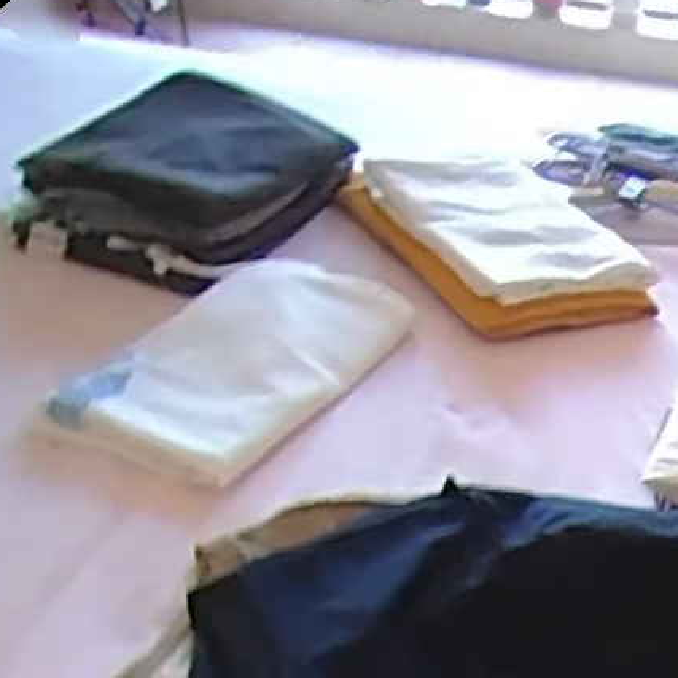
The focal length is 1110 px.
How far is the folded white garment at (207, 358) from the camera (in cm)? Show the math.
Endpoints: (44, 414), (414, 312)
Actual size ≈ 25.7 cm
Size in the image = √((414 - 44)² + (414 - 312)²) = 384 px
Depth = focal length × actual size / size in the image = 1110 × 25.7 / 384 = 74.3 cm
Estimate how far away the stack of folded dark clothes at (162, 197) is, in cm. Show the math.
Endpoints: (16, 162), (353, 160)
Actual size ≈ 27.8 cm
Size in the image = √((353 - 16)² + (162 - 160)²) = 337 px
Depth = focal length × actual size / size in the image = 1110 × 27.8 / 337 = 91.6 cm
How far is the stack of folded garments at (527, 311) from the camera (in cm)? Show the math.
Endpoints: (350, 176), (651, 316)
Actual size ≈ 27.9 cm
Size in the image = √((651 - 350)² + (316 - 176)²) = 332 px
Depth = focal length × actual size / size in the image = 1110 × 27.9 / 332 = 93.3 cm
